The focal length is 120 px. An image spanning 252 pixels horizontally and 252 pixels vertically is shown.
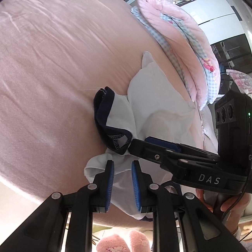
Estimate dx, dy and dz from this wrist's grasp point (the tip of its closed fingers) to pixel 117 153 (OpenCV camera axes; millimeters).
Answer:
(-5, -10, 6)

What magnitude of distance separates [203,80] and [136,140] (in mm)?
808

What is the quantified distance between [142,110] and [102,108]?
3.58 inches

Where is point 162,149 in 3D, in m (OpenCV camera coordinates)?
(0.036, 0.023, 0.112)

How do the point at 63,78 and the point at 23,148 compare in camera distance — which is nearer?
the point at 23,148

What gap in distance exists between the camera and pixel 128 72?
0.817 ft

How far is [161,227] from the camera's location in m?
0.042

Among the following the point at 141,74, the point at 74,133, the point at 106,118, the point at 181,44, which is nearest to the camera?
the point at 74,133

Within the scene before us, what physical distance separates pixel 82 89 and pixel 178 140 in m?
0.252

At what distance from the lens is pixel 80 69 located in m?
0.155

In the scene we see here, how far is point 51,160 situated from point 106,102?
96mm

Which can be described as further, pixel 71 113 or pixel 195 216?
pixel 71 113

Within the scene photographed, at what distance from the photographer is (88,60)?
17.3 centimetres

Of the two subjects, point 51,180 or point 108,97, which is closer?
point 51,180

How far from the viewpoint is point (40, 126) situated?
0.100 meters

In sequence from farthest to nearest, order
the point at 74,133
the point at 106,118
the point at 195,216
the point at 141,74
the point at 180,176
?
1. the point at 141,74
2. the point at 106,118
3. the point at 74,133
4. the point at 180,176
5. the point at 195,216

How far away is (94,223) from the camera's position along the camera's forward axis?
4.31 inches

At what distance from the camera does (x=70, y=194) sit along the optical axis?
0.071 meters

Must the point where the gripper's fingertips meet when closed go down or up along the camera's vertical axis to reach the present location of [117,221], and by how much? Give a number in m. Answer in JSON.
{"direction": "down", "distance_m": 0.092}

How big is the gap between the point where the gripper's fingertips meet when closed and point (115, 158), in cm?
1.4

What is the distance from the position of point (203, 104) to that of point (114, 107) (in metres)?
0.872

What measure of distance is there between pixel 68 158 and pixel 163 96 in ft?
0.908

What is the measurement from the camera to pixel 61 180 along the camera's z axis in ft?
0.327

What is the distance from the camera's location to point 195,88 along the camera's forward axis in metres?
0.730

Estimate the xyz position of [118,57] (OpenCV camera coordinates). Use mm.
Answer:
(-17, -154, 239)

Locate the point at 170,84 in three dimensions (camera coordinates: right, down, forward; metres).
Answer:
(0.167, -0.158, 0.411)

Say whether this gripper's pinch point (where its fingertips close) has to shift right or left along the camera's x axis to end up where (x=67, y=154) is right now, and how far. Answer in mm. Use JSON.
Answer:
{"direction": "left", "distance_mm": 58}
